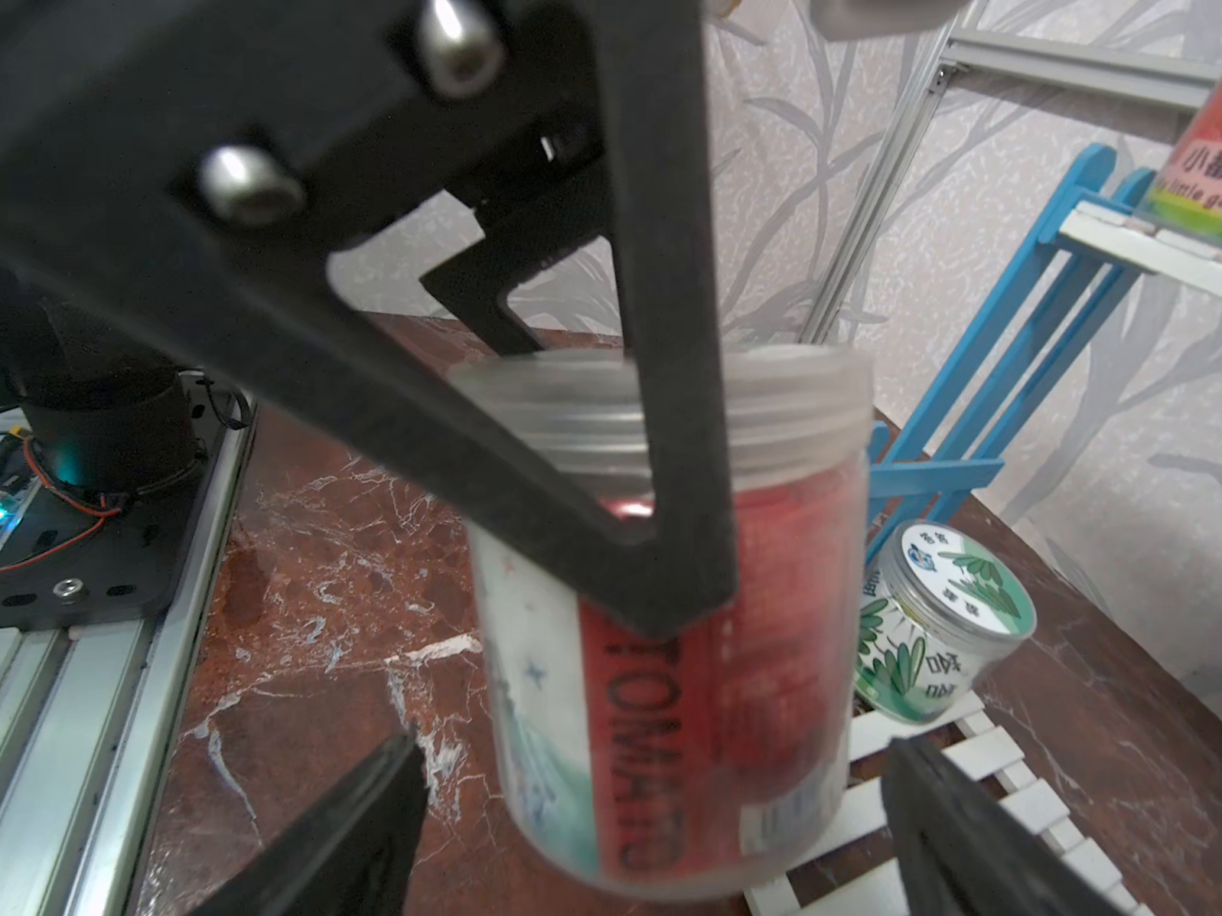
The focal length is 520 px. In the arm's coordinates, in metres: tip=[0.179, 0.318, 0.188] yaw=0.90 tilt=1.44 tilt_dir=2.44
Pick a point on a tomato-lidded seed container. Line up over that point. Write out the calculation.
Tomato-lidded seed container: at (672, 751)
Where the gripper would land: (656, 757)
Offset right in the image ~ -0.001 m
Offset up in the image ~ -0.006 m
Image right, in the arm's axes = (cos(yaw), sin(yaw)) = (cos(0.90), sin(0.90)) = (0.622, 0.783)
Image up, in the arm's axes = (-sin(yaw), cos(yaw)) = (-0.783, 0.622)
Move = offset right * image right + offset up * image up = -0.001 * (0.622, 0.783) + (-0.006) * (-0.783, 0.622) = (0.004, -0.005) m
Goal = tip + move = (0.179, 0.318) + (0.004, -0.005) = (0.183, 0.313) m
Length of the move = sqrt(0.004**2 + (-0.005)**2) = 0.006 m
Lined up before moving (within 0.02 m)? 0.006 < 0.02, so yes
